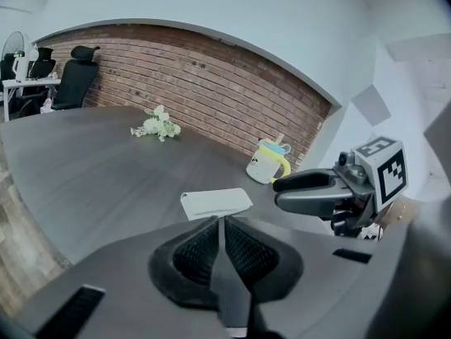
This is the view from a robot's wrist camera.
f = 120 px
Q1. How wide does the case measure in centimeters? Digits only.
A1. 5.3

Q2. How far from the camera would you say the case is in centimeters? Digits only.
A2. 24.1

